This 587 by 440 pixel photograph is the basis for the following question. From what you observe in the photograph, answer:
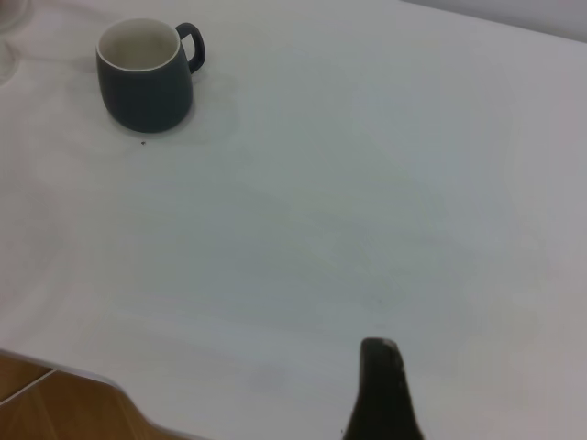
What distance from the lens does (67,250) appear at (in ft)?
1.71

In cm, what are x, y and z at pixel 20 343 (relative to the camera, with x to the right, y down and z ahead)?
(-22.5, 10.0, 47.4)

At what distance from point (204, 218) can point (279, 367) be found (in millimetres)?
165

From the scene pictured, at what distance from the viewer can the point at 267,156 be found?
591 millimetres

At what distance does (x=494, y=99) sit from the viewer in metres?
0.65

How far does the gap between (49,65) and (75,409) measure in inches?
33.48

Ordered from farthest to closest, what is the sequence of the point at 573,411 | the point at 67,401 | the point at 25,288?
1. the point at 67,401
2. the point at 25,288
3. the point at 573,411

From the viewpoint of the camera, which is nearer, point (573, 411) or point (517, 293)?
point (573, 411)

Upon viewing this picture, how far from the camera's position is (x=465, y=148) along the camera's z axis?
0.61 meters

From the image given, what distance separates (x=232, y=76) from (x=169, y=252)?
23.9 centimetres

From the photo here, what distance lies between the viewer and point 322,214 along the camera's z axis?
21.89 inches

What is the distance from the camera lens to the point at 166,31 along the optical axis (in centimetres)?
56.0

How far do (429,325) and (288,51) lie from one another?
1.210ft

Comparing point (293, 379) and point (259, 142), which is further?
point (259, 142)

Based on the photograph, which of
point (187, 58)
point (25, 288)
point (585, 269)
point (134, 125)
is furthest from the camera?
point (187, 58)

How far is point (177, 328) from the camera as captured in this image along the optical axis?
48.7 centimetres

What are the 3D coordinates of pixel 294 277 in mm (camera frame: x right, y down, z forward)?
(6, 49, 518)

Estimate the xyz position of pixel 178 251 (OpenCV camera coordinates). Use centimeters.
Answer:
(-10.4, 2.5, 52.7)

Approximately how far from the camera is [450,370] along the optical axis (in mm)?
480

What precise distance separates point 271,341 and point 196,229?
0.438 feet

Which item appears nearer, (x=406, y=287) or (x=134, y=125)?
(x=406, y=287)

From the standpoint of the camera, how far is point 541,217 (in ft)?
1.86

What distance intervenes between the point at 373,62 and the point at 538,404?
0.41 meters
